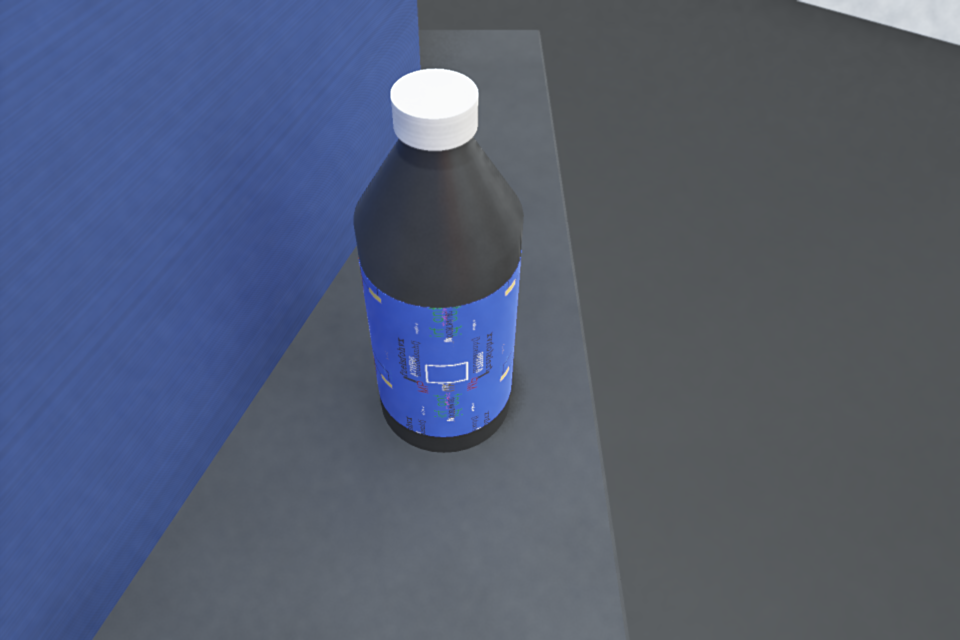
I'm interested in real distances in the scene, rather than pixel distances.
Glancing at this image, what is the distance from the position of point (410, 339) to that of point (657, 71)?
1975 mm

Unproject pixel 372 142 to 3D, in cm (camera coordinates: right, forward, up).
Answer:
(-6.4, 45.4, 10.6)

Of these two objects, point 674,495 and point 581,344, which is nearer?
point 581,344

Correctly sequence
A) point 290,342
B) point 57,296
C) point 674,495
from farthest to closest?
point 674,495
point 290,342
point 57,296

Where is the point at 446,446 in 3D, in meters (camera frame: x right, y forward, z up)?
(-0.017, 0.373, -0.062)

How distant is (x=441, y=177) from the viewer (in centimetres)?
26.9

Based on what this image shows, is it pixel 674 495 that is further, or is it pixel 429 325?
pixel 674 495

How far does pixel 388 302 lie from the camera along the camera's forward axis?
30.2 cm

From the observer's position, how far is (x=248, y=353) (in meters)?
0.379

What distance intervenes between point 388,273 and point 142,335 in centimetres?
10.0

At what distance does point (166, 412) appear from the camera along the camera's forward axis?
0.324 metres

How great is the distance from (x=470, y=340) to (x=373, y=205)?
6.9 cm

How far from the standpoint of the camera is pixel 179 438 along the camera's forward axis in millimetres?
340

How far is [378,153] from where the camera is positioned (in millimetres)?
467

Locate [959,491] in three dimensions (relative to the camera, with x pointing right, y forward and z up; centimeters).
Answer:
(80.0, 126.3, -28.6)

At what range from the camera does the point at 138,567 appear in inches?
13.22

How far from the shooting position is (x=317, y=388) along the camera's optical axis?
0.402 m

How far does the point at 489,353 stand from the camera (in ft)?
1.078

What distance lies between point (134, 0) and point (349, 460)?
0.221 meters

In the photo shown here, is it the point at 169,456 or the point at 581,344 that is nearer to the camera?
the point at 169,456

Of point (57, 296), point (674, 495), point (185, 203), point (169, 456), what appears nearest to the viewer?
point (57, 296)

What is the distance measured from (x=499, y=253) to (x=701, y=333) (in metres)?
1.266

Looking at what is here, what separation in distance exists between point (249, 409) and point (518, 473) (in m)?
0.143
